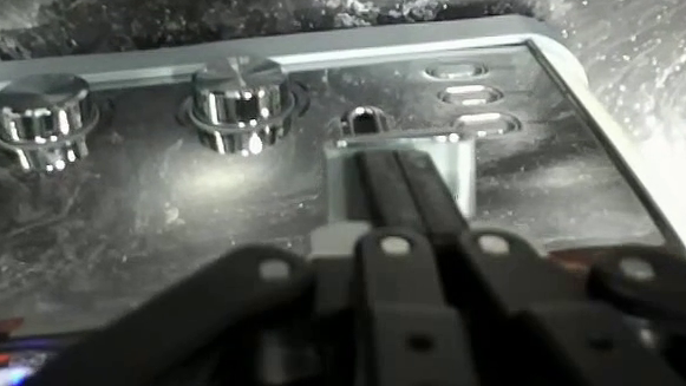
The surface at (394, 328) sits 0.104 m from the camera.
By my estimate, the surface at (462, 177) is 0.178 m from the camera.
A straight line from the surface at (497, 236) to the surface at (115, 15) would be 0.188 m long.
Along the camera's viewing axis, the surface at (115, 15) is 0.281 m out.
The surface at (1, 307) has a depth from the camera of 0.184 m.
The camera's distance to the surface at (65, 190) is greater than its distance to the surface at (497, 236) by 0.086 m.
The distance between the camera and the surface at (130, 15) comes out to 0.281 m.
